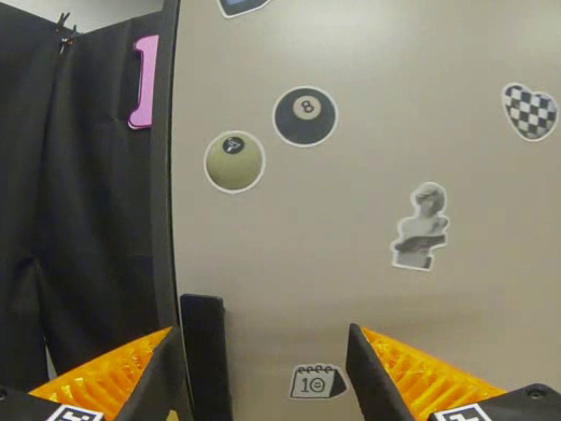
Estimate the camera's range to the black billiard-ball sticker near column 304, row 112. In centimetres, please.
roughly 21.7 cm
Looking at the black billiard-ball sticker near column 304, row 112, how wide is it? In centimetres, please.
roughly 4.1 cm
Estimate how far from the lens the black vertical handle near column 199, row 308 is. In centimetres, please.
roughly 20.9 cm
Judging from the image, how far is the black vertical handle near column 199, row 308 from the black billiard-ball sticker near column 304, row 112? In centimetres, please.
roughly 16.0 cm
